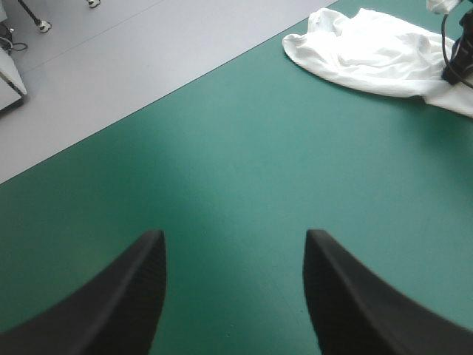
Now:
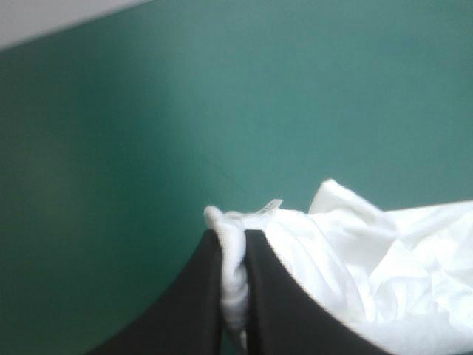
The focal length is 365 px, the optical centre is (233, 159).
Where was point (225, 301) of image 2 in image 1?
moved
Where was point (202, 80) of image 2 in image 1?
[190, 141]
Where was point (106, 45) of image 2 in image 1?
[116, 131]
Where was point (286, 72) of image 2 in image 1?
[253, 122]
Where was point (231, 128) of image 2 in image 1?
[216, 172]
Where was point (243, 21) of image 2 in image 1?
[216, 92]
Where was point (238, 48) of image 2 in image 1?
[215, 112]
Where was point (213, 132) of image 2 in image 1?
[202, 178]
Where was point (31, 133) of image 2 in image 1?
[66, 206]
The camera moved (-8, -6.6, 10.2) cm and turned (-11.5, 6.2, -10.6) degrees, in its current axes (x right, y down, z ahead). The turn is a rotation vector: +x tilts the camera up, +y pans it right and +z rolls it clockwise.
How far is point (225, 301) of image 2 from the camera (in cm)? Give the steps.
In image 1: it moved, so can't triangulate
Depth by eye ≈ 9.9 cm
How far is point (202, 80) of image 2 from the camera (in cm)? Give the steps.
In image 1: (190, 141)
Lens distortion: small
With the camera's turn undone = (190, 141) rotated by (11.5, -6.2, 10.6) degrees = (159, 53)
Shift in x = 159 − 202 = -43 px
Pixels from centre = 159 − 233 = -74 px
Depth = (focal length × move right − pixels from centre × move ahead) ÷ shift = (365 × (-8) − (-74) × 10.2) ÷ (-43) = (-2920 − (-754.8)) ÷ (-43) = -2165.2 ÷ (-43) = 50.4 cm
